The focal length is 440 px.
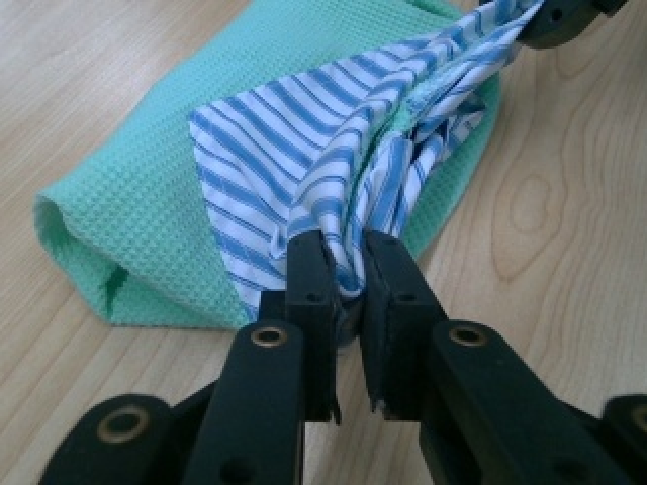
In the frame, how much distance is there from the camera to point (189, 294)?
11.7 centimetres

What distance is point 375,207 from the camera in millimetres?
108

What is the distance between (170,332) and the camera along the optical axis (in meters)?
0.14

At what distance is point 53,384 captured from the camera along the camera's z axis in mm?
131

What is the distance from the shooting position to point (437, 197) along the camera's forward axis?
0.507ft

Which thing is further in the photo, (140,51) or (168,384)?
(140,51)

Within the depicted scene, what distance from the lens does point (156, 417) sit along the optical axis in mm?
56

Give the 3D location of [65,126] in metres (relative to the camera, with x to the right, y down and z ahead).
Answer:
(-0.113, -0.051, 0.185)

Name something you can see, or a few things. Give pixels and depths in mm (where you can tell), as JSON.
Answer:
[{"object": "waffle-textured cloth", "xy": [158, 190], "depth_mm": 130}, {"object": "striped cloth", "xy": [312, 152]}]

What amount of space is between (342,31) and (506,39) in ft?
0.26

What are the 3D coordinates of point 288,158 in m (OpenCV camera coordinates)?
(-0.012, -0.027, 0.143)

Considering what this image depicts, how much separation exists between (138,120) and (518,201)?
0.13 m

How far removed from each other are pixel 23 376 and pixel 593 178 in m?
0.20

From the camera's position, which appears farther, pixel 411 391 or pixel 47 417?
pixel 47 417

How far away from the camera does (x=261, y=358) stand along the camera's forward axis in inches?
2.55

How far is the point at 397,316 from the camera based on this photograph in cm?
7.4

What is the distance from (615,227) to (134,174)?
0.16 meters
